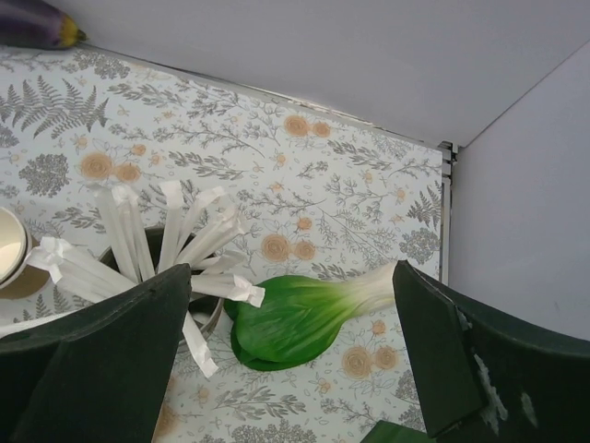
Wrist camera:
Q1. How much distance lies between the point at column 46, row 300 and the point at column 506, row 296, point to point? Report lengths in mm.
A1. 555 mm.

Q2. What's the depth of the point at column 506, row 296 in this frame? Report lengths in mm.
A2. 454 mm.

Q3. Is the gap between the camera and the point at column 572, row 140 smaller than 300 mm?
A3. Nope.

